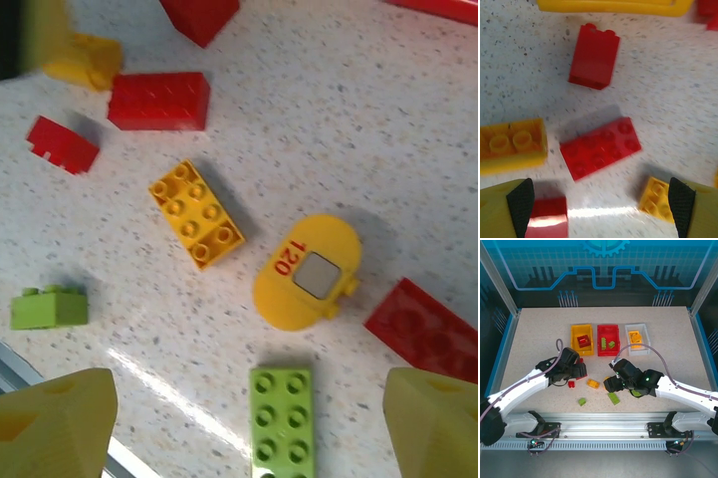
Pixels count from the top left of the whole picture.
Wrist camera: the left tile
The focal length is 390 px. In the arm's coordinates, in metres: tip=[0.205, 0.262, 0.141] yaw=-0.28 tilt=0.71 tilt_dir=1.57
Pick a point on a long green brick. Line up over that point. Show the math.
Long green brick: pixel (282, 424)
Spot straight below the gripper: (302, 353)
Gap right in the image ≈ -0.008 m
Gap up in the image ≈ -0.033 m
Image right, in the arm's axes = (cos(yaw), sin(yaw)) = (cos(-0.28), sin(-0.28)) = (0.961, -0.276)
Image up, in the arm's axes = (-sin(yaw), cos(yaw)) = (0.276, 0.961)
Move = gap right * image right + gap up * image up = -0.008 * (0.961, -0.276) + (-0.033) * (0.276, 0.961) = (-0.017, -0.030) m
Target = tip + move = (0.205, 0.262) + (-0.017, -0.030) = (0.188, 0.232) m
Distance to move = sqrt((-0.017)^2 + (-0.030)^2) = 0.034 m
Lined up to begin with (within 0.02 m)? 0.034 >= 0.02, so no
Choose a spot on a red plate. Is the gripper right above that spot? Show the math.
Red plate: pixel (441, 333)
Spot straight below the gripper: (302, 353)
Gap right in the image ≈ 0.069 m
Gap up in the image ≈ 0.010 m
Image right, in the arm's axes = (cos(yaw), sin(yaw)) = (cos(-0.28), sin(-0.28)) = (0.961, -0.276)
Image up, in the arm's axes = (-sin(yaw), cos(yaw)) = (0.276, 0.961)
Move = gap right * image right + gap up * image up = 0.069 * (0.961, -0.276) + 0.010 * (0.276, 0.961) = (0.069, -0.009) m
Target = tip + move = (0.205, 0.262) + (0.069, -0.009) = (0.274, 0.253) m
Distance to move = sqrt(0.069^2 + (-0.009)^2) = 0.070 m
Lined up (within 0.02 m)? 0.070 >= 0.02, so no
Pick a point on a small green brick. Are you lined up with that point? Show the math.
Small green brick: pixel (48, 307)
Spot straight below the gripper: (302, 353)
Gap right in the image ≈ -0.142 m
Gap up in the image ≈ 0.027 m
Image right, in the arm's axes = (cos(yaw), sin(yaw)) = (cos(-0.28), sin(-0.28)) = (0.961, -0.276)
Image up, in the arm's axes = (-sin(yaw), cos(yaw)) = (0.276, 0.961)
Move = gap right * image right + gap up * image up = -0.142 * (0.961, -0.276) + 0.027 * (0.276, 0.961) = (-0.129, 0.065) m
Target = tip + move = (0.205, 0.262) + (-0.129, 0.065) = (0.076, 0.327) m
Distance to move = sqrt((-0.129)^2 + 0.065^2) = 0.144 m
Lined up (within 0.02 m)? 0.144 >= 0.02, so no
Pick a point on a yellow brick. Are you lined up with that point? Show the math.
Yellow brick: pixel (195, 213)
Spot straight below the gripper: (302, 353)
Gap right in the image ≈ -0.056 m
Gap up in the image ≈ 0.080 m
Image right, in the arm's axes = (cos(yaw), sin(yaw)) = (cos(-0.28), sin(-0.28)) = (0.961, -0.276)
Image up, in the arm's axes = (-sin(yaw), cos(yaw)) = (0.276, 0.961)
Move = gap right * image right + gap up * image up = -0.056 * (0.961, -0.276) + 0.080 * (0.276, 0.961) = (-0.032, 0.092) m
Target = tip + move = (0.205, 0.262) + (-0.032, 0.092) = (0.173, 0.354) m
Distance to move = sqrt((-0.032)^2 + 0.092^2) = 0.097 m
Lined up (within 0.02 m)? 0.097 >= 0.02, so no
